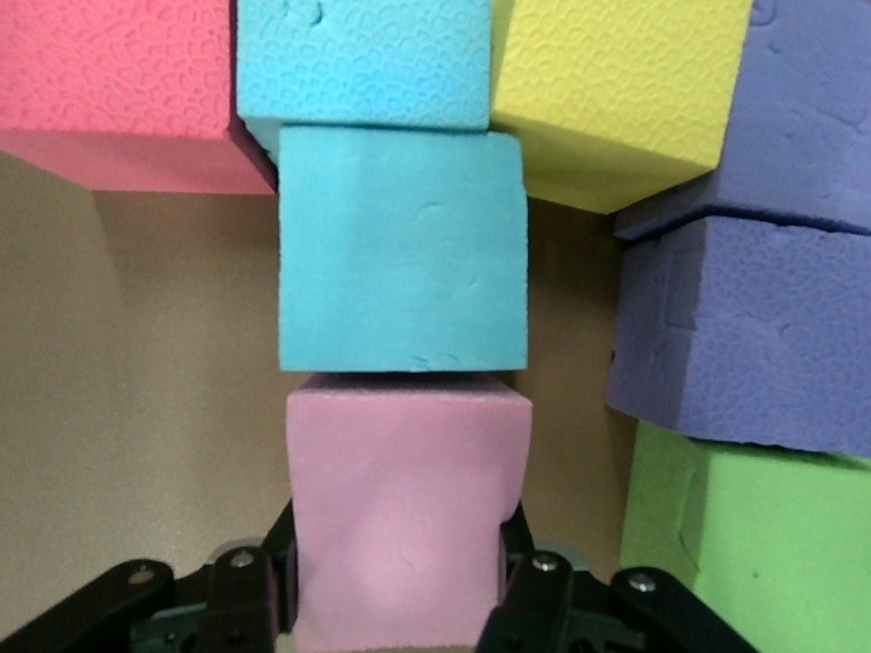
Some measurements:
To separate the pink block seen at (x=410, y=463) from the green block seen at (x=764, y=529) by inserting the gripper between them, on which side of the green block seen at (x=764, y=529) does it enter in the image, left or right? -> left
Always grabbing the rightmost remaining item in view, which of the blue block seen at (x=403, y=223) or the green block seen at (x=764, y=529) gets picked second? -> the blue block
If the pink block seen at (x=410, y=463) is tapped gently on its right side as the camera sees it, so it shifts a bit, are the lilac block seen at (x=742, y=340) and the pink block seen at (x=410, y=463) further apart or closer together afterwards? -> further apart
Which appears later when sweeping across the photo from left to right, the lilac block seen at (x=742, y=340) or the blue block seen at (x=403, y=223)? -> the lilac block
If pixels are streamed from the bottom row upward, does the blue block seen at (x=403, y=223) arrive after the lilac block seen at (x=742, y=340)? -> yes
